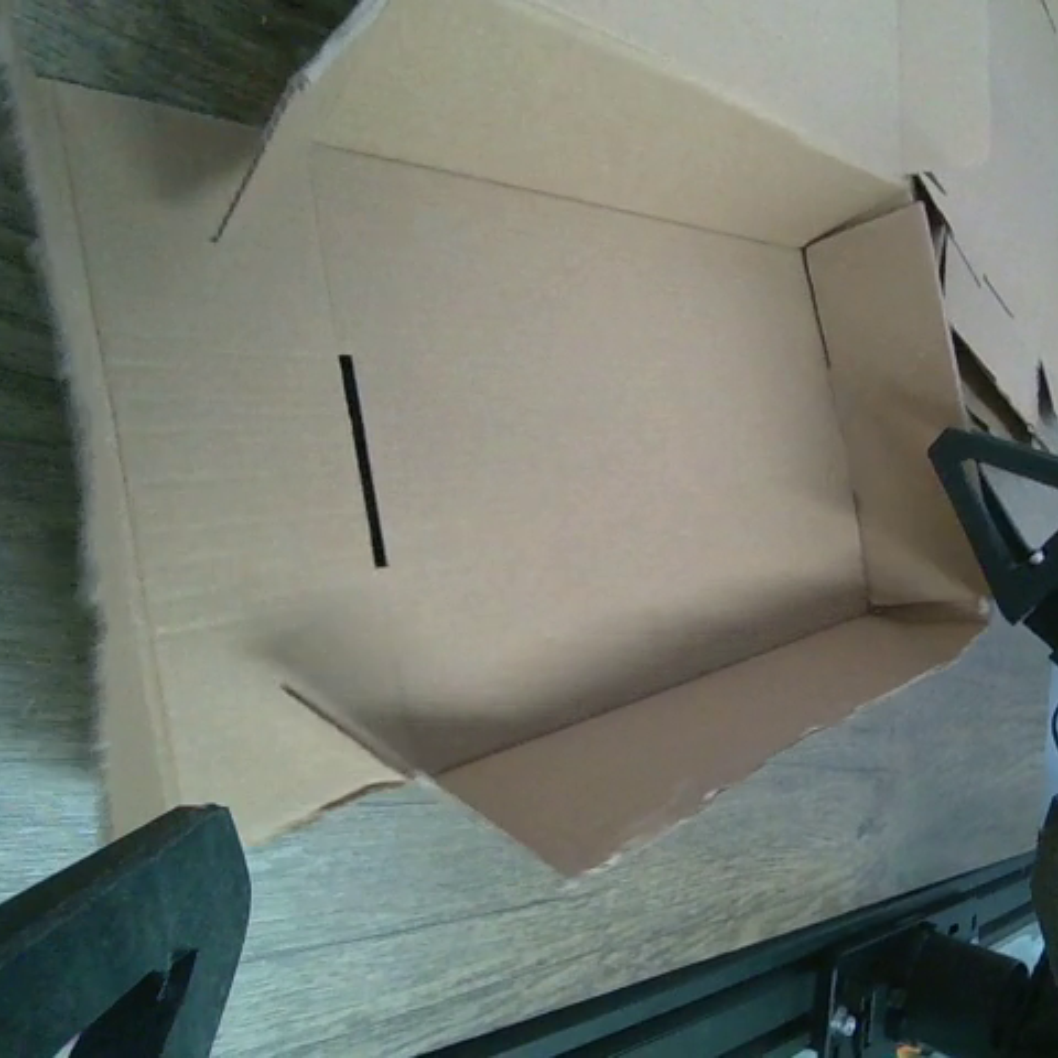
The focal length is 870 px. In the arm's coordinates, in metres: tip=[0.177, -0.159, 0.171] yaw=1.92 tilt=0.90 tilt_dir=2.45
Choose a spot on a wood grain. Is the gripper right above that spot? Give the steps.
Wood grain: pixel (408, 931)
Where the gripper would land: (147, 675)
Offset right in the picture ≈ 0.075 m
Offset up in the picture ≈ -0.091 m
Picture right, in the arm's axes = (cos(yaw), sin(yaw)) = (cos(1.92), sin(1.92)) = (-0.342, 0.940)
Picture up, in the arm's axes = (-sin(yaw), cos(yaw)) = (-0.940, -0.342)
Move = offset right × picture right + offset up × picture up = 0.075 × (-0.342, 0.940) + (-0.091) × (-0.940, -0.342) = (0.060, 0.102) m
Target = tip + move = (0.177, -0.159) + (0.060, 0.102) = (0.237, -0.057) m
Length of the move = √(0.060² + 0.102²) = 0.118 m
Lined up (within 0.02 m)? 0.118 ≥ 0.02, so no
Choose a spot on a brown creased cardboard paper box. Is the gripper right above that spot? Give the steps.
Brown creased cardboard paper box: pixel (510, 483)
Where the gripper would land: (147, 675)
Offset right in the picture ≈ 0.108 m
Offset up in the picture ≈ 0.048 m
Picture right, in the arm's axes = (cos(yaw), sin(yaw)) = (cos(1.92), sin(1.92)) = (-0.342, 0.940)
Picture up, in the arm's axes = (-sin(yaw), cos(yaw)) = (-0.940, -0.342)
Move = offset right × picture right + offset up × picture up = 0.108 × (-0.342, 0.940) + 0.048 × (-0.940, -0.342) = (-0.082, 0.085) m
Target = tip + move = (0.177, -0.159) + (-0.082, 0.085) = (0.095, -0.074) m
Length of the move = √((-0.082)² + 0.085²) = 0.118 m
Lined up (within 0.02 m)? 0.118 ≥ 0.02, so no
